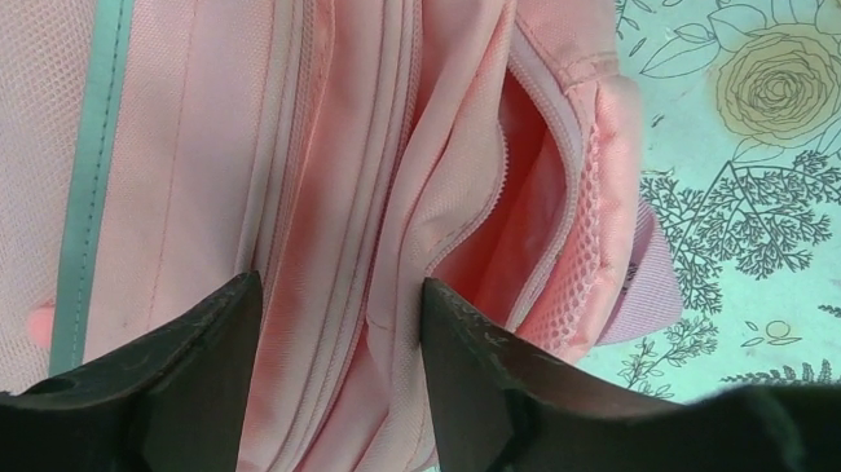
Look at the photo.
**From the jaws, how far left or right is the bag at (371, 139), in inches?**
Something like 0.4 in to the right.

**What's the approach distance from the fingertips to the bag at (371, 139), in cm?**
2.7 cm more.

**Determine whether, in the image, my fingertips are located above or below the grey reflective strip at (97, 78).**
The fingertips appear below the grey reflective strip at (97, 78) in the image.

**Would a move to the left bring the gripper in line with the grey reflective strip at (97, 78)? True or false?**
true

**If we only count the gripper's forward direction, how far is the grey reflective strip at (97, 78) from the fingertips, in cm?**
I'd say 5.3 cm.

